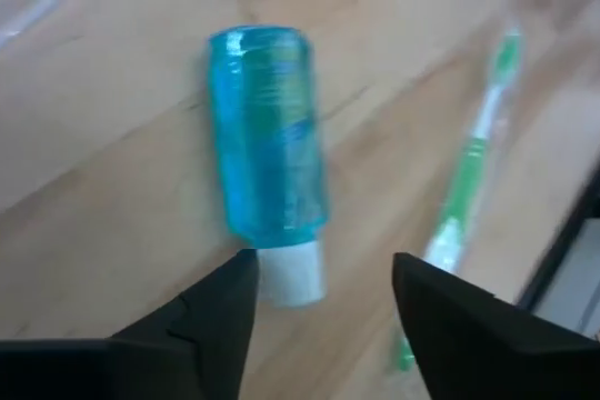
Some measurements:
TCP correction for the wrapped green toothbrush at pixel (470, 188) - 0.08 m right, 0.00 m up
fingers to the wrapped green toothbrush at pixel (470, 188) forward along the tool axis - 0.07 m
